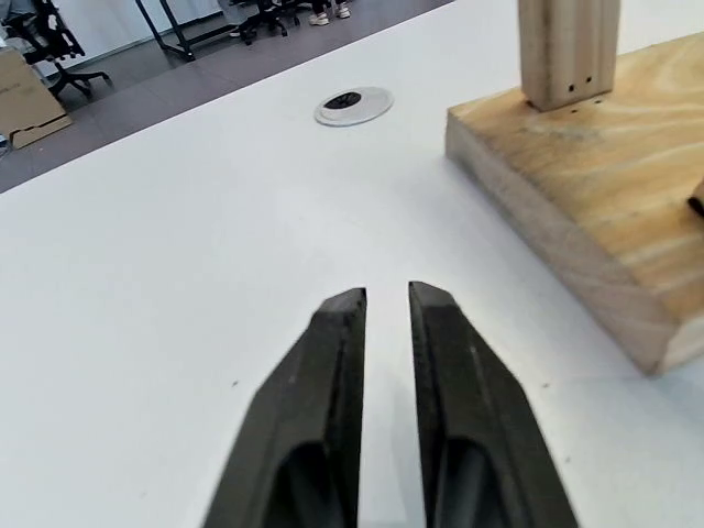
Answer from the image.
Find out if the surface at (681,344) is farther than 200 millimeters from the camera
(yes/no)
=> no
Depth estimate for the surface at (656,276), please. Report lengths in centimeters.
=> 10.7 centimeters
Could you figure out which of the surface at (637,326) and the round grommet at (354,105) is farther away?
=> the round grommet at (354,105)
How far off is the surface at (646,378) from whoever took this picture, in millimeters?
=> 113 millimeters
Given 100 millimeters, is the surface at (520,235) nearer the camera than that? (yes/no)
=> no
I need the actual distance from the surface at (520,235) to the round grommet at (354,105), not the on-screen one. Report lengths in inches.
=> 8.5 inches
